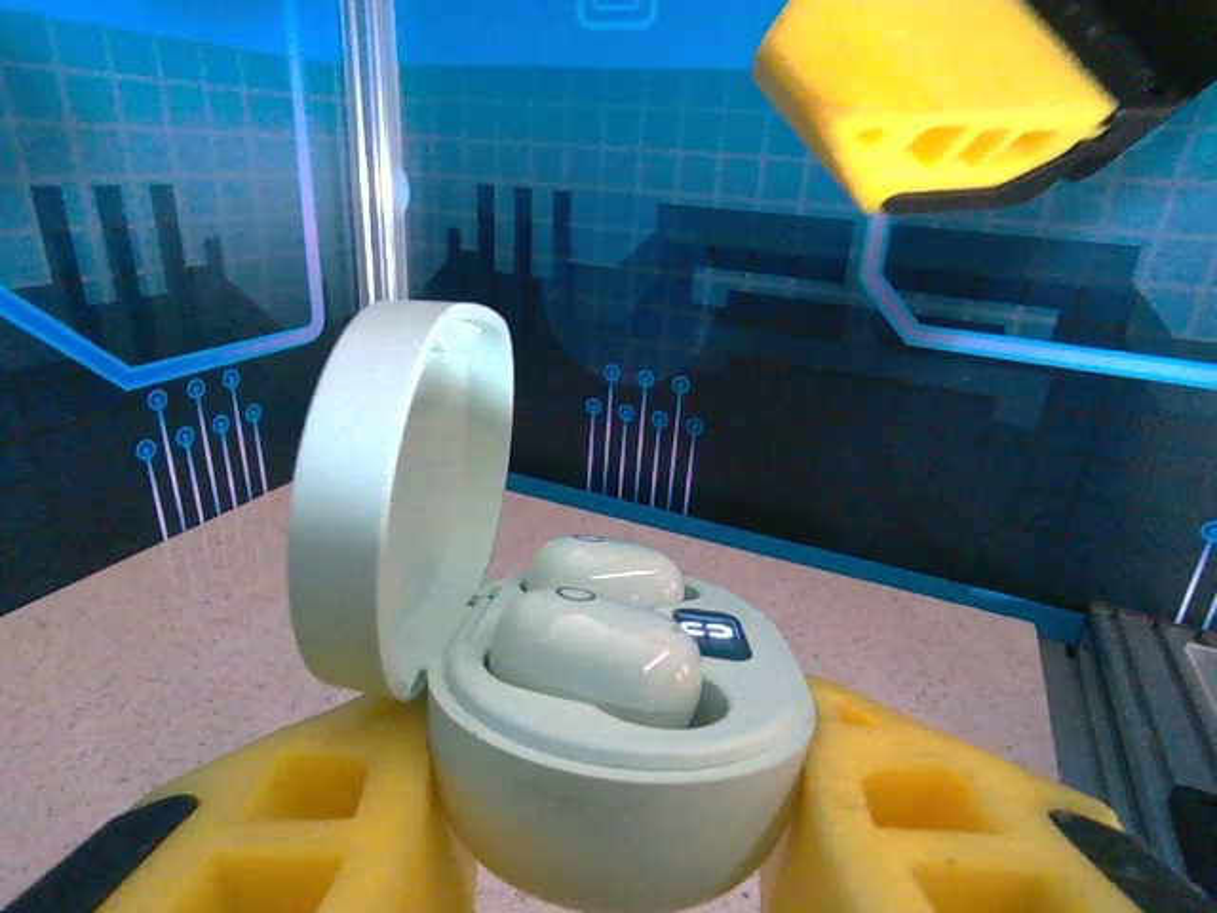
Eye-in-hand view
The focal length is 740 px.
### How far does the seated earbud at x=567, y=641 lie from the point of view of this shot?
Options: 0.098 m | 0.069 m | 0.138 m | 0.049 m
0.069 m

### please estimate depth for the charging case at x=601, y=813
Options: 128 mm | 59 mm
59 mm

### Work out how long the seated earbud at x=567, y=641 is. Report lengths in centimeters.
2.1 cm

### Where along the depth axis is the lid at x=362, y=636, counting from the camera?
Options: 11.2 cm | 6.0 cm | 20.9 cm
6.0 cm

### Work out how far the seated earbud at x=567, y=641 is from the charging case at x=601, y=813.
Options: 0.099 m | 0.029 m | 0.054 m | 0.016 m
0.016 m

